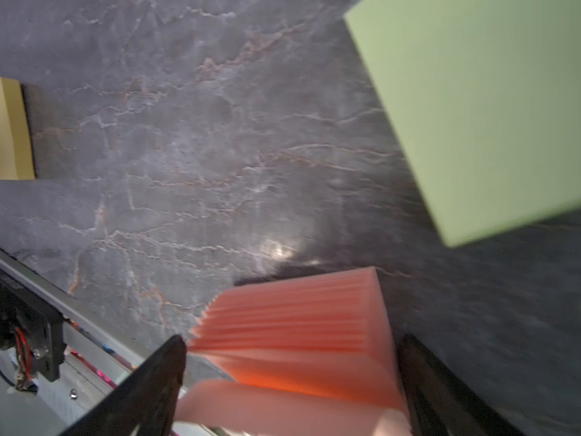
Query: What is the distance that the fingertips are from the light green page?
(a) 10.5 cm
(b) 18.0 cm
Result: a
